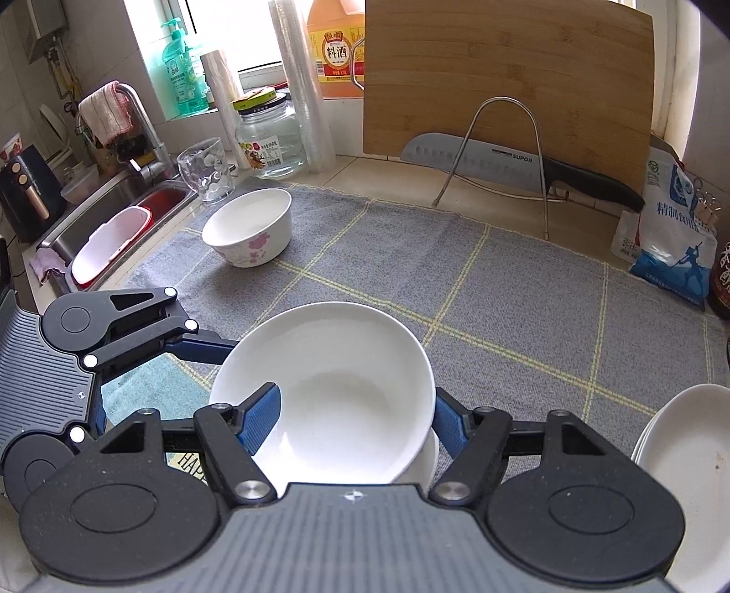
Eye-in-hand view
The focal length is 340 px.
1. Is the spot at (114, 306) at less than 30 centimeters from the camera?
Yep
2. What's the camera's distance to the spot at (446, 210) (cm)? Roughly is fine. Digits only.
39
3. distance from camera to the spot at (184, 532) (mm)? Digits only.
42
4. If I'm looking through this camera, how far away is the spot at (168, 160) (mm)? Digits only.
637
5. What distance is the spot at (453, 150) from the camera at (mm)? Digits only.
350
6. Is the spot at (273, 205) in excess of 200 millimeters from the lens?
Yep
